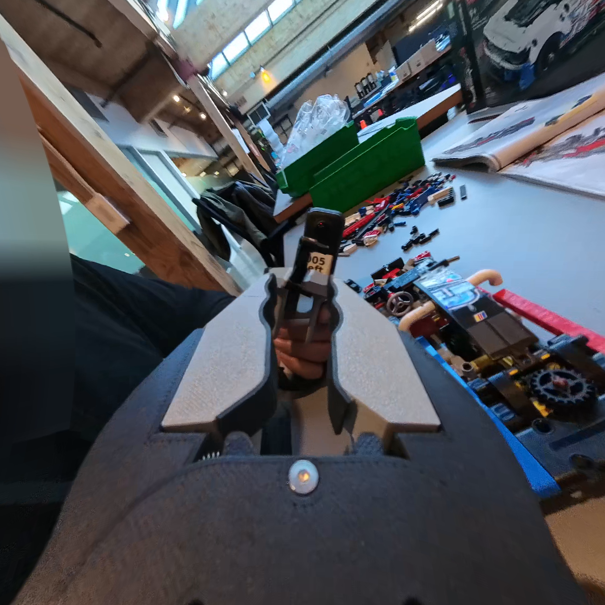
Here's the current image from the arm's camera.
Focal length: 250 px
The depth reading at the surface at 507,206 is 12.5 inches.
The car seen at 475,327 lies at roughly 5.7 inches from the camera.
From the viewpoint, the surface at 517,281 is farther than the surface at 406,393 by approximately 6.2 inches.
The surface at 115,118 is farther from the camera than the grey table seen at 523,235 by 145.4 inches.
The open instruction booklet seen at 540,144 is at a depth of 14.6 inches.
